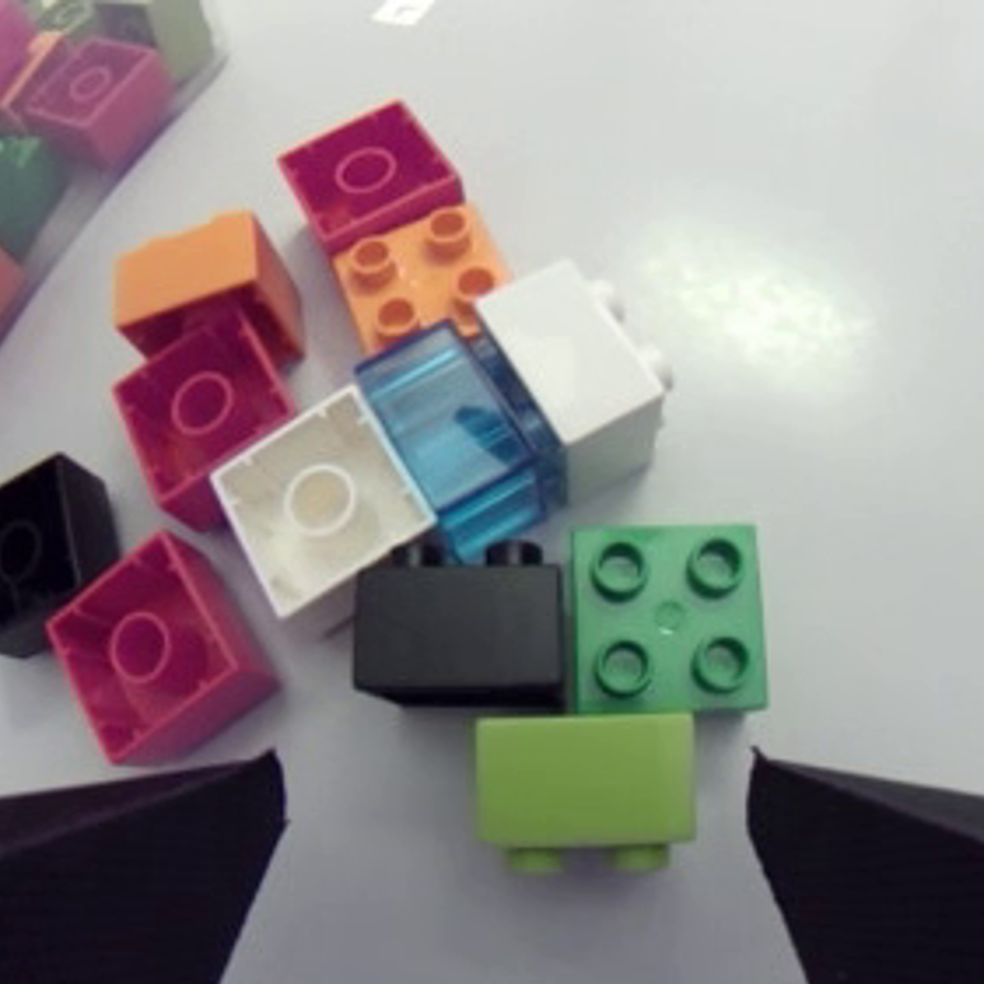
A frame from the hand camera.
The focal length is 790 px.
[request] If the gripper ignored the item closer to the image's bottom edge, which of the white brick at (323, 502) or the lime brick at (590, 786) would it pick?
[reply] The white brick.
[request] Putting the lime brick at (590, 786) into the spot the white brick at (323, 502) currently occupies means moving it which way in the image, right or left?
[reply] Left.
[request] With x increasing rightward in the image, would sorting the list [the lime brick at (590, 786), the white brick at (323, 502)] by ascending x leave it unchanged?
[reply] No.
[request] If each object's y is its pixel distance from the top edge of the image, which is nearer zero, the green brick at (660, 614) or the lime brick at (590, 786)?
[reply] The green brick.
